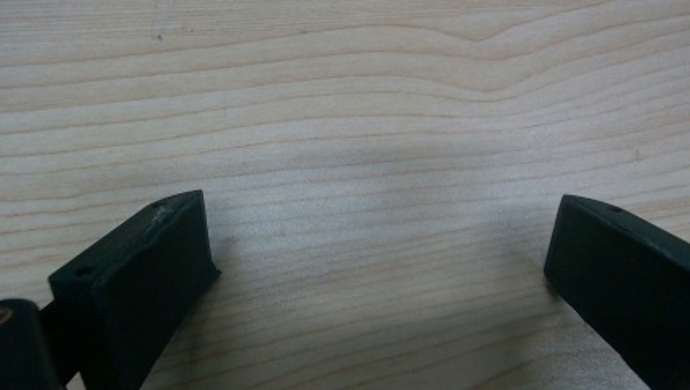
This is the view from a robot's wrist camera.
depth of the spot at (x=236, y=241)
Close to 4.0 in.

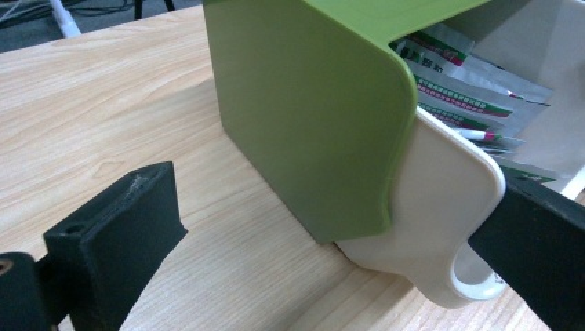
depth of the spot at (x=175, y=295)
Close to 6.3 in.

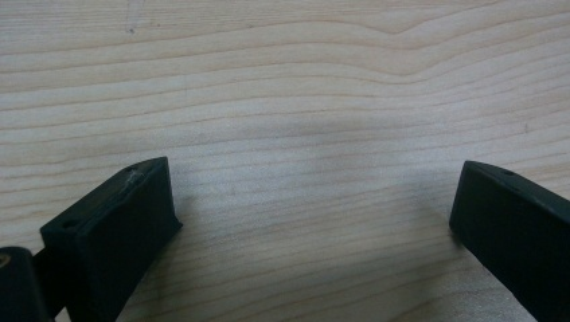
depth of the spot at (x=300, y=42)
Close to 5.2 in.

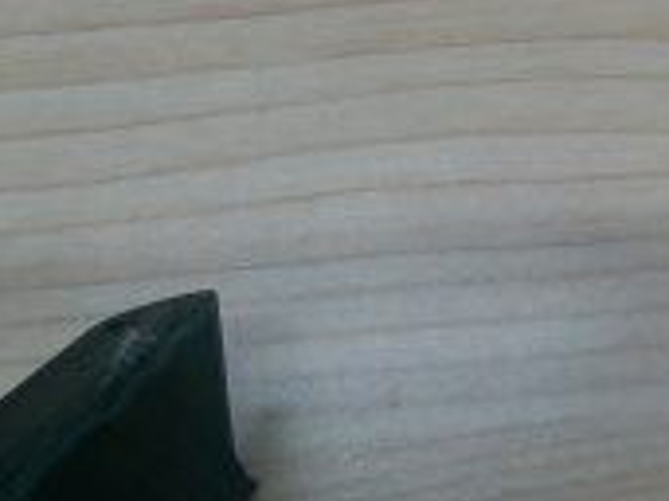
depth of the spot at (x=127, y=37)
Close to 5.7 in.

